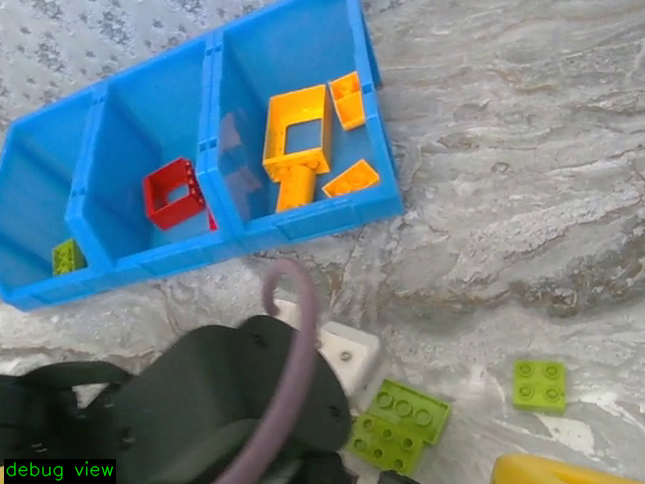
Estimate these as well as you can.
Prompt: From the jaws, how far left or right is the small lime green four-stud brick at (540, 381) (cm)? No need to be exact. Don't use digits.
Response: Right: nineteen centimetres

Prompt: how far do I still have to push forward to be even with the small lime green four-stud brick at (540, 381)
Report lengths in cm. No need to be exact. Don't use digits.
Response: Twenty-one centimetres

